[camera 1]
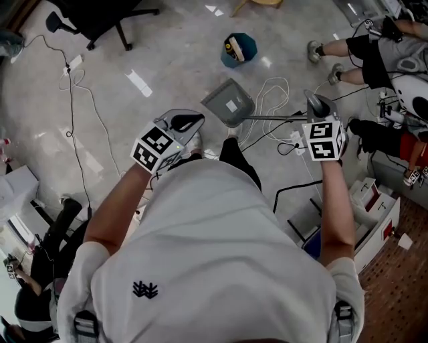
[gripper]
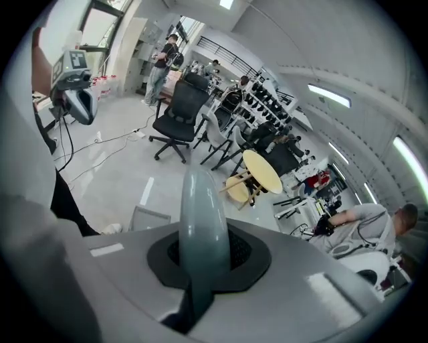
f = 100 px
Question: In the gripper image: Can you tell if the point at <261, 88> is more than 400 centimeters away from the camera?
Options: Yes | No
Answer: No

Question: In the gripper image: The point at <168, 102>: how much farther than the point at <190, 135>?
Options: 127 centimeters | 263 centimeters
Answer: 127 centimeters

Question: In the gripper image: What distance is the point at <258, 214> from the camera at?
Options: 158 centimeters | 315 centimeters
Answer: 158 centimeters

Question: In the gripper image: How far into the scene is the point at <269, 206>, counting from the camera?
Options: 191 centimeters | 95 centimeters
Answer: 191 centimeters

